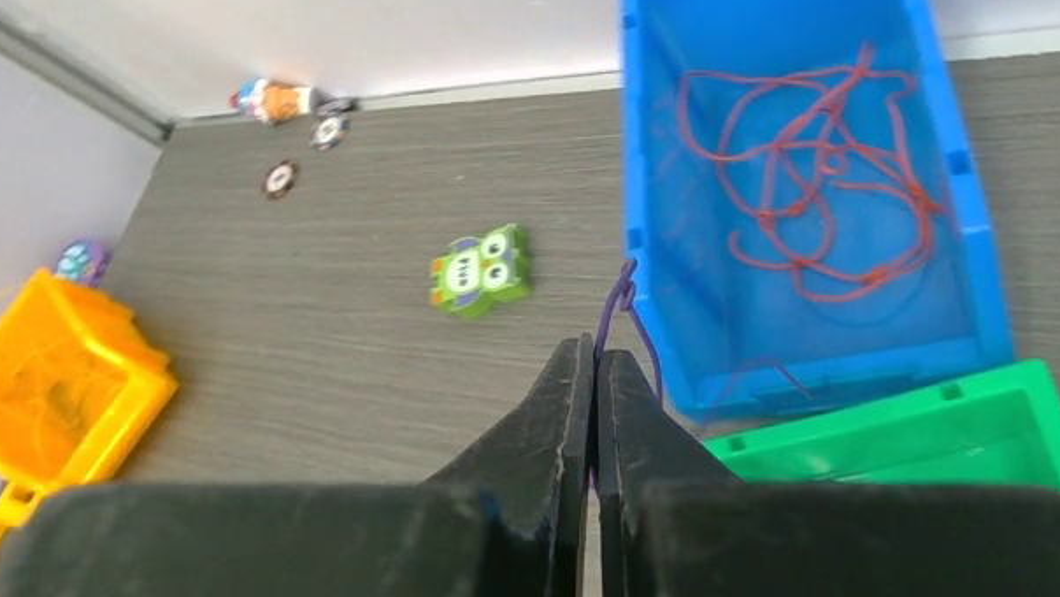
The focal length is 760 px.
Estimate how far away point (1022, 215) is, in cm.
38.9
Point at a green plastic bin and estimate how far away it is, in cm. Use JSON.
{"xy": [974, 431], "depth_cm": 32.8}
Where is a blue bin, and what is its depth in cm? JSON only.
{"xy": [767, 2], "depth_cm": 42.6}
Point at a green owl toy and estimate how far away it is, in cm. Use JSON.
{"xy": [478, 274], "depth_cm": 51.1}
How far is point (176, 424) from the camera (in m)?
0.613
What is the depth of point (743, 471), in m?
0.336
